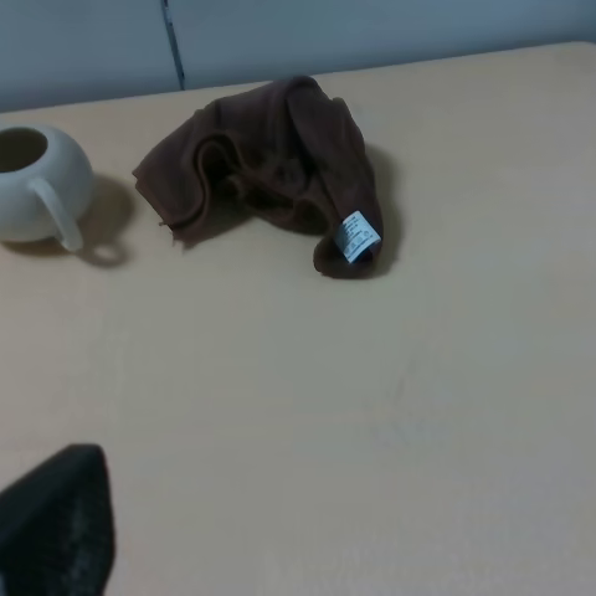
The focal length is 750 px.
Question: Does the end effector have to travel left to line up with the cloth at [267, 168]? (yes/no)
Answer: yes

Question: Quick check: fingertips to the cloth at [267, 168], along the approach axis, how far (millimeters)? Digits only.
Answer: 420

